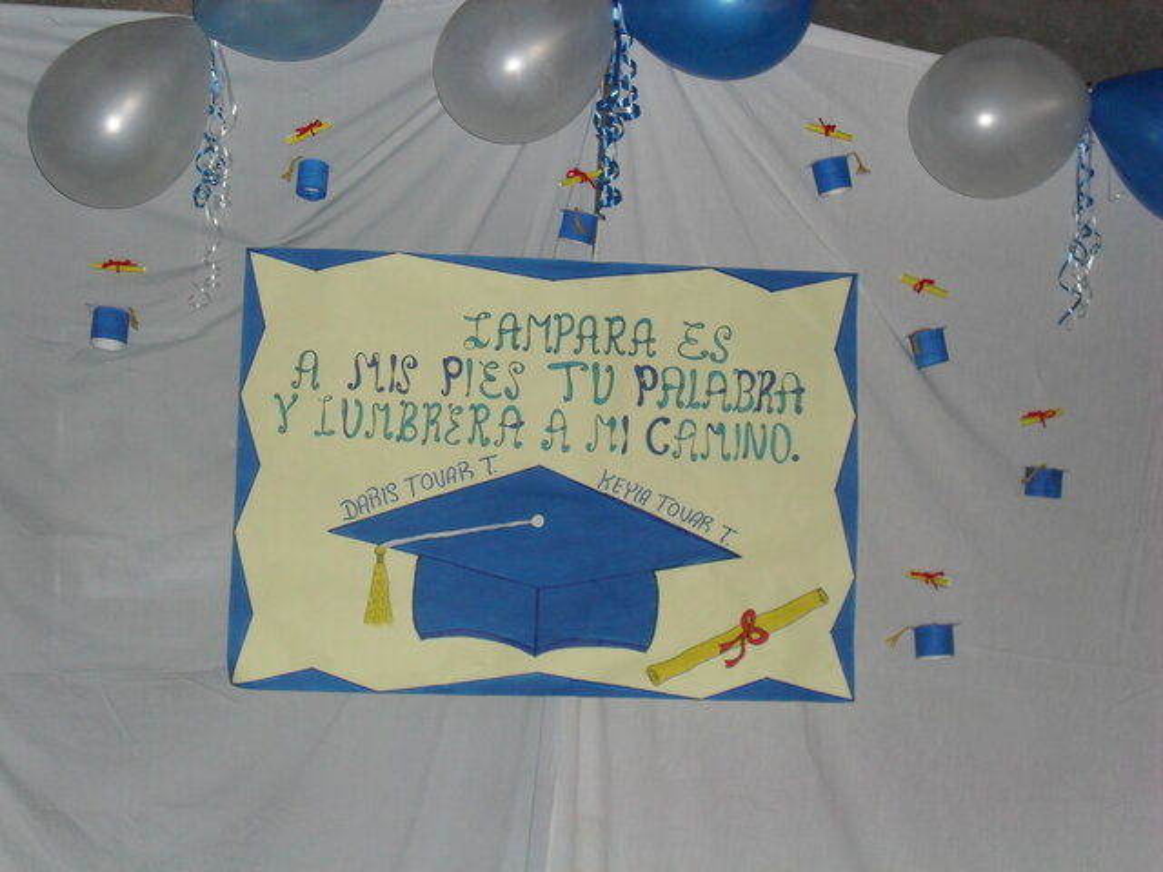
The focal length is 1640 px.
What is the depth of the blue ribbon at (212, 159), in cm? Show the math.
Edge pixels: (221, 48), (197, 308)
True size ≈ 29.9 cm
Apparent size = √((221 − 197)² + (308 − 48)²) = 261 px
Distance from the camera = focal length × true size ÷ apparent size = 1640 × 29.9 ÷ 261 = 187.9 cm
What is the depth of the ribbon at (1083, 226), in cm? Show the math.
Edge pixels: (1092, 131), (1063, 325)
True size ≈ 23.4 cm
Apparent size = √((1092 − 1063)² + (325 − 131)²) = 196 px
Distance from the camera = focal length × true size ÷ apparent size = 1640 × 23.4 ÷ 196 = 195.8 cm
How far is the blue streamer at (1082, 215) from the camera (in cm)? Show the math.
Edge pixels: (1089, 128), (1061, 326)
True size ≈ 23.8 cm
Apparent size = √((1089 − 1061)² + (326 − 128)²) = 200 px
Distance from the camera = focal length × true size ÷ apparent size = 1640 × 23.8 ÷ 200 = 195.2 cm
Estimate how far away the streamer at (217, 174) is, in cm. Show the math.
Edge pixels: (222, 48), (199, 307)
True size ≈ 29.8 cm
Apparent size = √((222 − 199)² + (307 − 48)²) = 260 px
Distance from the camera = focal length × true size ÷ apparent size = 1640 × 29.8 ÷ 260 = 188.0 cm
